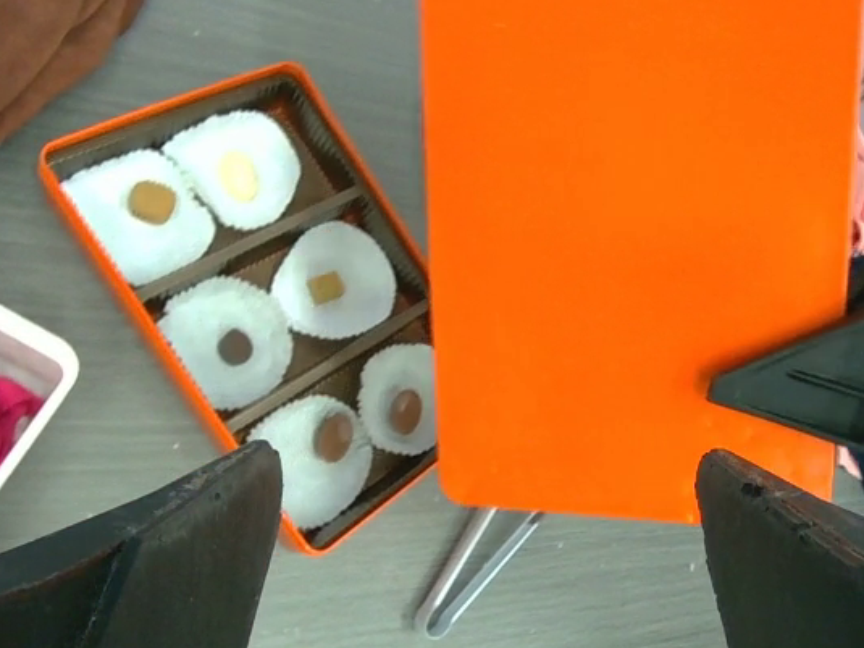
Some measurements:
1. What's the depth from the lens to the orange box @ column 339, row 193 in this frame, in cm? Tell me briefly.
It's 57.1 cm away.
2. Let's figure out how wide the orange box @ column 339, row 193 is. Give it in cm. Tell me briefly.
I'd estimate 20.7 cm.
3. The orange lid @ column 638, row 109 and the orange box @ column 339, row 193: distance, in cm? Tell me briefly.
I'd say 32.7 cm.
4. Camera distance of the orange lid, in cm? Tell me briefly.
Roughly 30.8 cm from the viewpoint.
